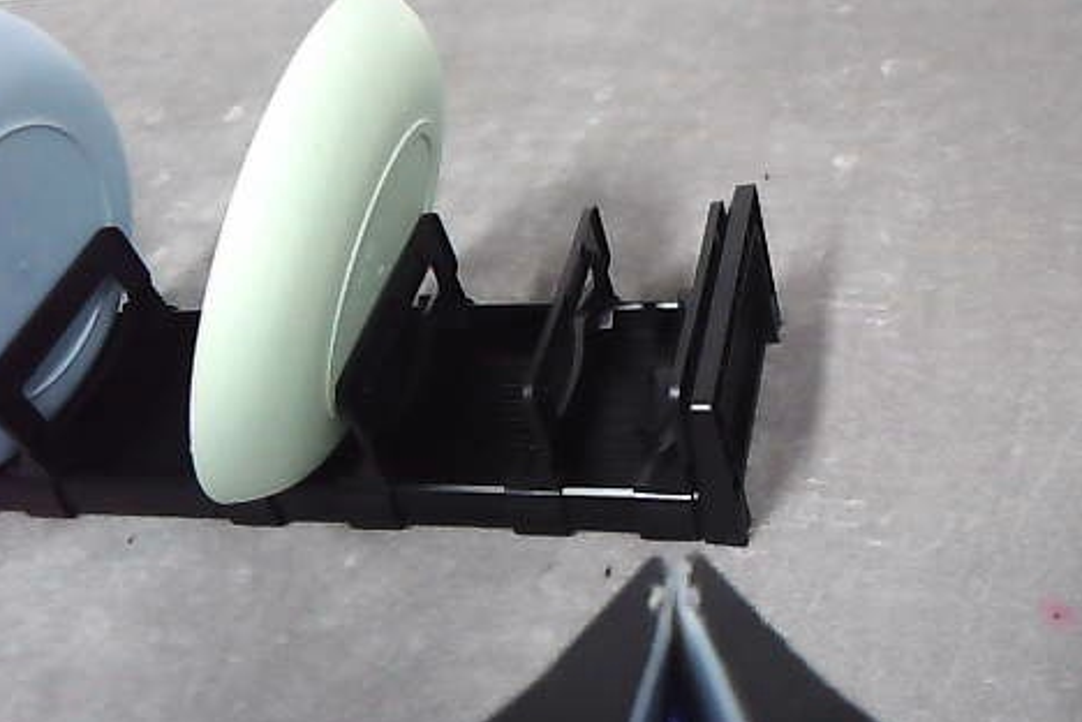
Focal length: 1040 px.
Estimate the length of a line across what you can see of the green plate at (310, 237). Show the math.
True size ~ 17.9 cm
Opposite edges: (216, 499), (407, 4)
Size in pixels = sqrt((407 - 216)**2 + (499 - 4)**2) = 531 px
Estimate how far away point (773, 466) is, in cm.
40.9
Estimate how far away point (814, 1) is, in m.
0.637
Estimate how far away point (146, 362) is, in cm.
50.2
